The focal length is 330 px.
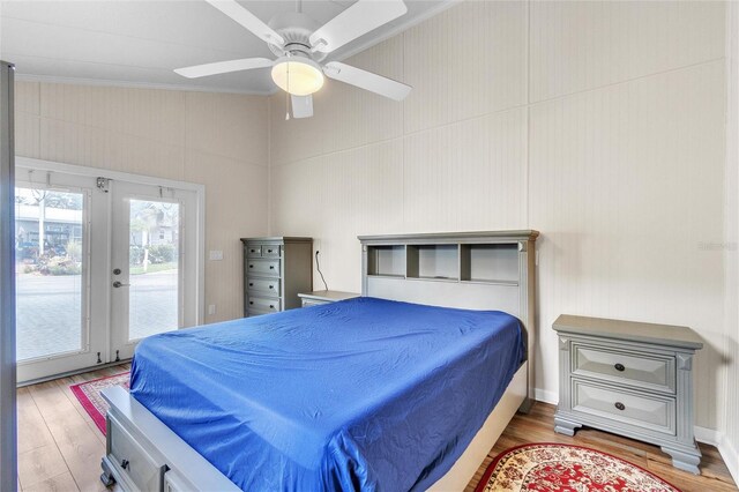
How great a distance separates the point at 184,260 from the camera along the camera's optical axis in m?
4.07

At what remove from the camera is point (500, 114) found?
9.51 feet

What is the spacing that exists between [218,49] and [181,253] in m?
2.32

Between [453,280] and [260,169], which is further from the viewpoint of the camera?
[260,169]

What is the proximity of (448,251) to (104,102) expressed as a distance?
3812mm

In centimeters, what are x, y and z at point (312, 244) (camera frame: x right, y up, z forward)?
(-75, 2, 435)

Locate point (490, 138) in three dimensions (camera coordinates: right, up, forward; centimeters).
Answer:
(108, 96, 295)

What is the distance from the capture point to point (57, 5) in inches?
87.0

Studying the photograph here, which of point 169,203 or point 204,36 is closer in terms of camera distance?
point 204,36

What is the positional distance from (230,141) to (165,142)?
828mm

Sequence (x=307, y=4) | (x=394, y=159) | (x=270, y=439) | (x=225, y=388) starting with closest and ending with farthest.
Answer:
1. (x=270, y=439)
2. (x=225, y=388)
3. (x=307, y=4)
4. (x=394, y=159)

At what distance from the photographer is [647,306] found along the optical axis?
2.30m

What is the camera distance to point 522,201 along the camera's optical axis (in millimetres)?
2801

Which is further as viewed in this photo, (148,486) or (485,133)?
(485,133)

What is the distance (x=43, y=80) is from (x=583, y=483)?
509cm

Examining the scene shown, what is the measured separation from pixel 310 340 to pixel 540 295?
1935 millimetres

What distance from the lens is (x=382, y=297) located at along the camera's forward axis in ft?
11.1

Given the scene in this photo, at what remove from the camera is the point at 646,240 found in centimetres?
231

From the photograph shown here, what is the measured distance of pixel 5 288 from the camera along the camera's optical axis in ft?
3.63

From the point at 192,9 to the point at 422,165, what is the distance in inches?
91.5

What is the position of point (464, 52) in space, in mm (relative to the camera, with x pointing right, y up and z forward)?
(891, 1809, 3096)

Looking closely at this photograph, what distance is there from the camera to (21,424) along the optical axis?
7.59 ft

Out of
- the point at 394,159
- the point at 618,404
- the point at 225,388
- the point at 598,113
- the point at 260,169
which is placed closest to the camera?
the point at 225,388
